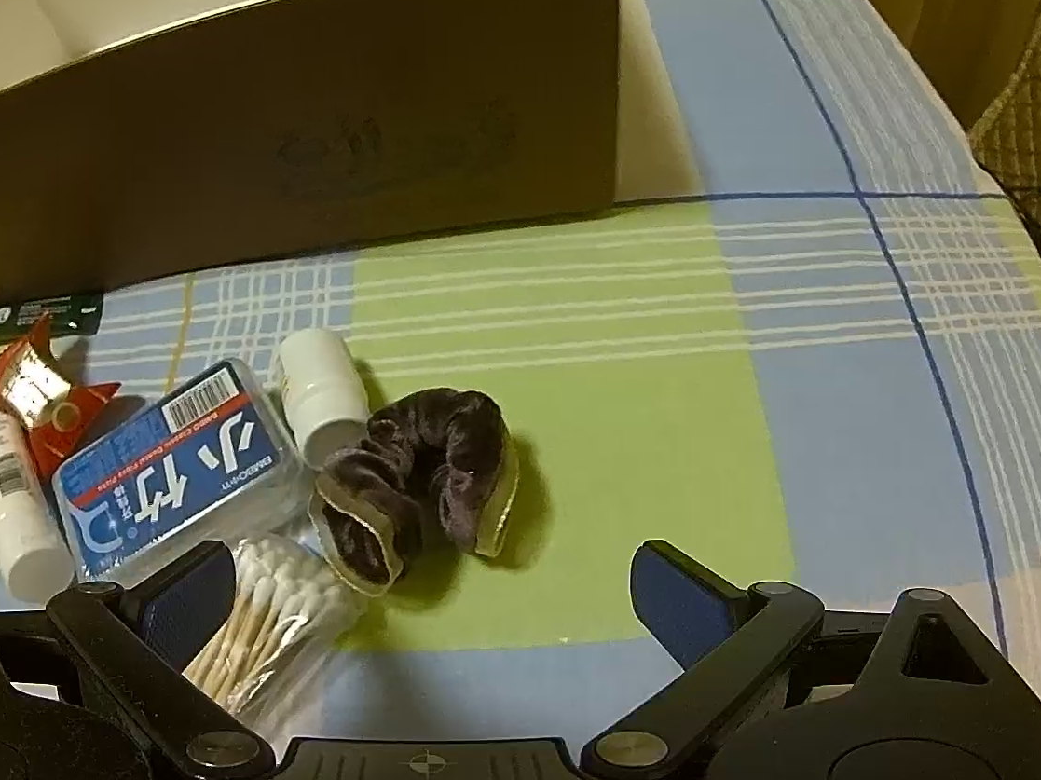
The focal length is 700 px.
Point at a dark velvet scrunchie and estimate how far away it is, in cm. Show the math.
Location: (435, 458)
Endpoints: (325, 516), (514, 454)
Size in the image = √((514 - 325)² + (516 - 454)²) = 199 px
Actual size ≈ 5.6 cm
Depth = focal length × actual size / size in the image = 700 × 5.6 / 199 = 19.7 cm
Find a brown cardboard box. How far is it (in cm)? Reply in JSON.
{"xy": [332, 33], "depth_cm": 19.3}
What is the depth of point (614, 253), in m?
0.263
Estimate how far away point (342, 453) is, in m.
0.195
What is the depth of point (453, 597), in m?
0.207
